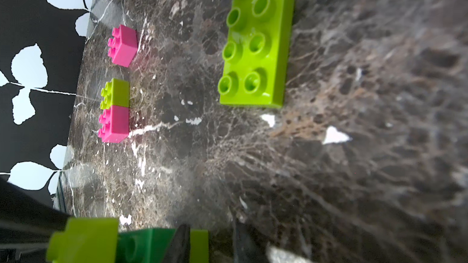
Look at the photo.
If a robot mixed up left and right and fetched what it thought was the right one of the green toy block @ (259,20) and the pink brick @ (123,45) in this image, which would it bring, the green toy block @ (259,20) or the pink brick @ (123,45)?
A) the green toy block
B) the pink brick
=> B
If the picture were mirrored vertically, on which side of the green toy block @ (259,20) would the pink brick @ (123,45) show up, left or right?
A) left
B) right
=> A
To focus on the green toy block @ (259,20) instead of the pink brick @ (123,45), should a photographer set the lens nearer or farther?
A) nearer
B) farther
=> A
